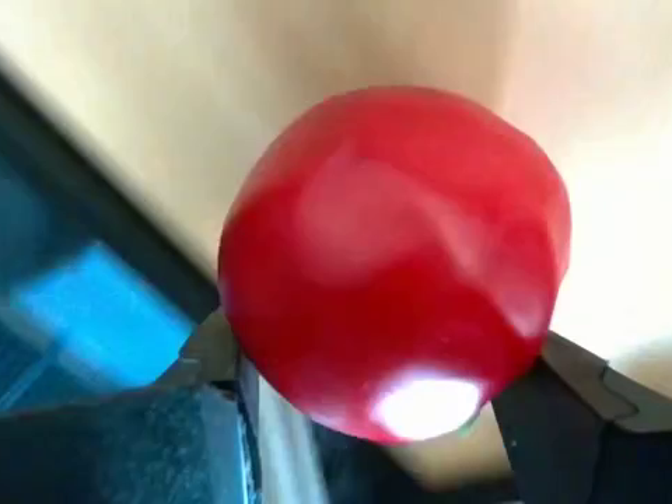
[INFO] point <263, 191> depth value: 7.1cm.
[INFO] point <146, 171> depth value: 15.9cm.
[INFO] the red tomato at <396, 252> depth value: 6.2cm.
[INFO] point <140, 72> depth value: 13.6cm.
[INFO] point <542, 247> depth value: 6.8cm.
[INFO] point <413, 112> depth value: 6.9cm.
